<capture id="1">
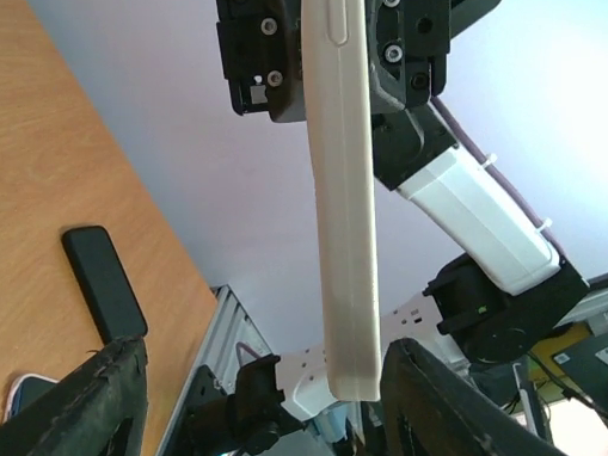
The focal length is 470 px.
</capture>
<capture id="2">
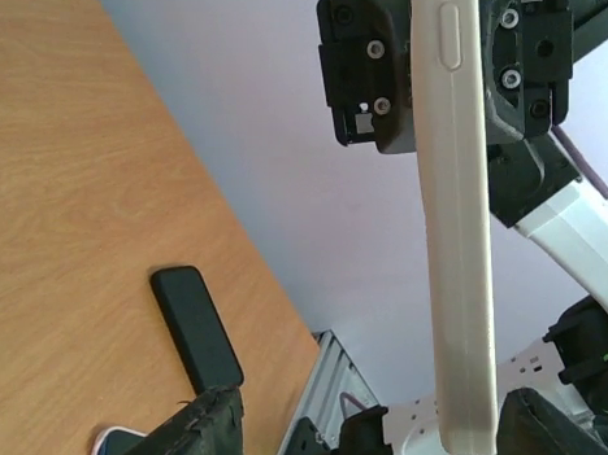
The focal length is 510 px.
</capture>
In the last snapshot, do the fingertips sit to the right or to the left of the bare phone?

Right.

